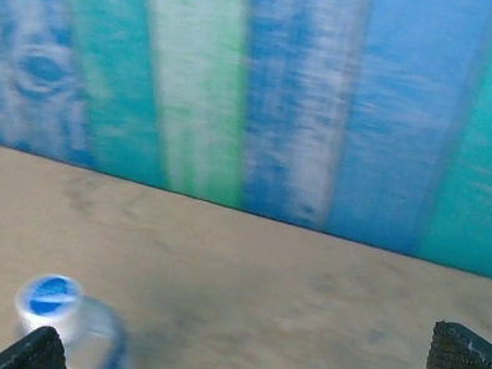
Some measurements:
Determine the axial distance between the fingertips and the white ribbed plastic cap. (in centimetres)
About 12.4 centimeters
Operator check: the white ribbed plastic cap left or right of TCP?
Left
